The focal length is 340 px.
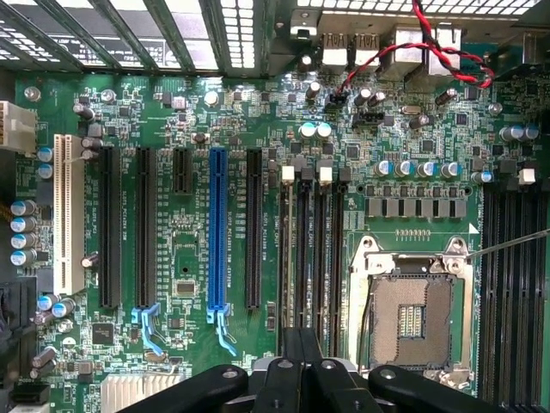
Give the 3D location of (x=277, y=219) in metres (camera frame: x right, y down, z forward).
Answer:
(0.002, 0.006, 0.199)

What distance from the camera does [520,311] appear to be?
0.206 meters

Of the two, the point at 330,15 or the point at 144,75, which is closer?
the point at 330,15

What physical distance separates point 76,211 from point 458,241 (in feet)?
0.730

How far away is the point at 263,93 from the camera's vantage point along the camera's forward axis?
0.197 metres

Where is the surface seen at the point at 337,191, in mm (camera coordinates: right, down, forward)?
(35, -11, 190)

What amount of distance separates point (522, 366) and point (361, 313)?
0.351 ft

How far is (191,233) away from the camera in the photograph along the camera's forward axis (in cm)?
19.7

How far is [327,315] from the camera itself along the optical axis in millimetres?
201

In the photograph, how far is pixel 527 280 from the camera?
20.6 cm

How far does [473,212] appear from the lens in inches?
8.08

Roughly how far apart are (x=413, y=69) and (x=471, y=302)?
5.63 inches

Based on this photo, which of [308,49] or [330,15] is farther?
[308,49]

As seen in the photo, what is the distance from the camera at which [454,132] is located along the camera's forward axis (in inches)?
8.02

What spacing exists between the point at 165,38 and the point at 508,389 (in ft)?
0.903

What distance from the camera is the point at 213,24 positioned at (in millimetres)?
138

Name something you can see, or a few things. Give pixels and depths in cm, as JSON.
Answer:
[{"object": "open processor socket", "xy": [412, 314], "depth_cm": 20.4}]

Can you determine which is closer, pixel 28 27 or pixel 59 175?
pixel 28 27
